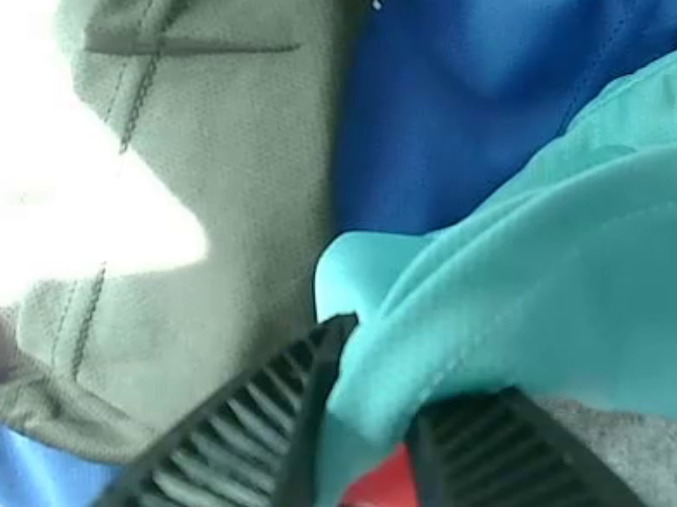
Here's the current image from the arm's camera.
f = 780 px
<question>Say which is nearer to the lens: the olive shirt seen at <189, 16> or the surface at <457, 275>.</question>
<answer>The surface at <457, 275>.</answer>
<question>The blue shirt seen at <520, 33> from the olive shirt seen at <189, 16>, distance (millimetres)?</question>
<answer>~83 millimetres.</answer>
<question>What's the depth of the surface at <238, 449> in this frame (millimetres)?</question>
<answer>~101 millimetres.</answer>
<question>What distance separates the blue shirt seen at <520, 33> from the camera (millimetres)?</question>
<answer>~197 millimetres.</answer>
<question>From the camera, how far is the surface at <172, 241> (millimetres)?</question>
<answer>~183 millimetres.</answer>
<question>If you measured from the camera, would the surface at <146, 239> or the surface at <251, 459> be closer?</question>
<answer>The surface at <251, 459>.</answer>
